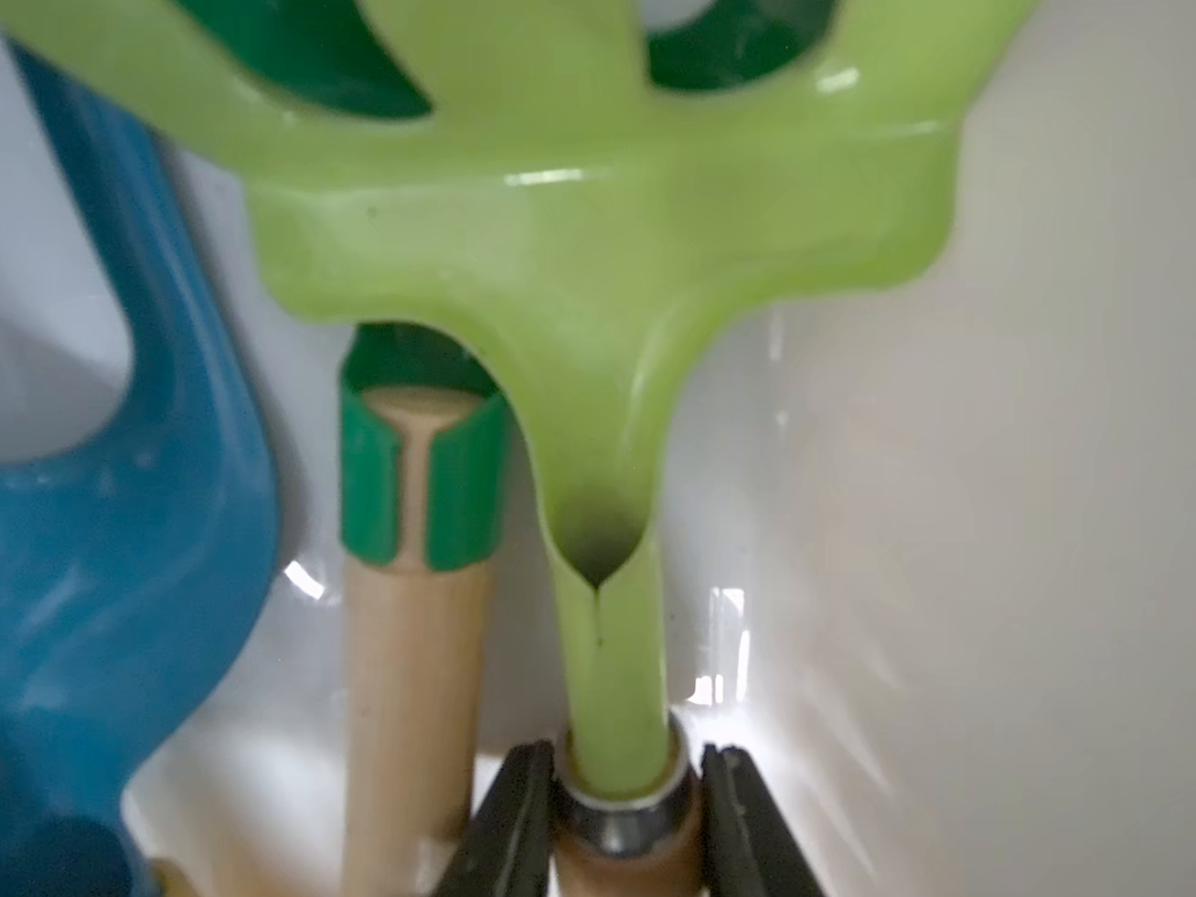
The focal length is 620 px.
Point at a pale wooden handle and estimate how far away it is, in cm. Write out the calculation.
Location: (415, 614)
Opposite edges: (349, 676), (480, 678)
Apparent size = sqrt((480 - 349)^2 + (678 - 676)^2) = 131 px
Real size ≈ 1.7 cm
Depth = focal length * real size / apparent size = 620 * 1.7 / 131 = 8.0 cm
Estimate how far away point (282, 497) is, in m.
0.084
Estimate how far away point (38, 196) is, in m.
0.065
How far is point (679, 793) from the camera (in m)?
0.080
